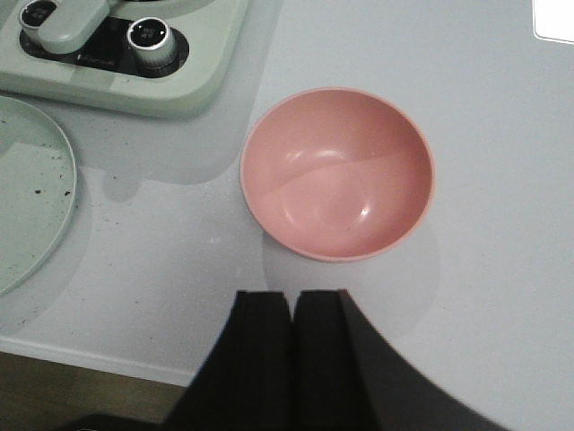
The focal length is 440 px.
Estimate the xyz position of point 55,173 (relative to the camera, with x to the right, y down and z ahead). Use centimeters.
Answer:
(-19.1, -2.6, 37.1)

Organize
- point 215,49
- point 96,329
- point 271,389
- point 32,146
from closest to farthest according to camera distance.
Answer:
point 271,389
point 96,329
point 215,49
point 32,146

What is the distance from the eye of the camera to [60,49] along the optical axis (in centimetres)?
30.3

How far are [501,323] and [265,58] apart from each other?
0.992ft

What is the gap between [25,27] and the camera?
1.092 ft

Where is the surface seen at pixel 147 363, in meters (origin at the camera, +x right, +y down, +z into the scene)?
(-0.097, 0.113, 0.317)

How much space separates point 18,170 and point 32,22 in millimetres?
119

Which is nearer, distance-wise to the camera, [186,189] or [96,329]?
[96,329]

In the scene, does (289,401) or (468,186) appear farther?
(468,186)

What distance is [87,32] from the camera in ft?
1.02

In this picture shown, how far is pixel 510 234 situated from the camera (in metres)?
0.35

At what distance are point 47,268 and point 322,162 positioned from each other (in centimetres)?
23.1

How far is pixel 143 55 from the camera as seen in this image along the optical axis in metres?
0.33

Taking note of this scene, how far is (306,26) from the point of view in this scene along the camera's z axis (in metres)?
0.44

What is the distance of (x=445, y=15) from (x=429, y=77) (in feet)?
0.26

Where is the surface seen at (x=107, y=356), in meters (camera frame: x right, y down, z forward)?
(-0.127, 0.108, 0.319)

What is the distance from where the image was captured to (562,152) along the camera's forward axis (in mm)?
380

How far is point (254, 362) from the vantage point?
8.1cm

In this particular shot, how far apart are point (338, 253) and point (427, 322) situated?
3.23 inches

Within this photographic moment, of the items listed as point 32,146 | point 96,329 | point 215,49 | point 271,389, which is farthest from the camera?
point 32,146

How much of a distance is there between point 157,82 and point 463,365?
305 millimetres

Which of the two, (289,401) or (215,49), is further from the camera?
(215,49)

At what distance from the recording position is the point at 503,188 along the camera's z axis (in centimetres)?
36.8
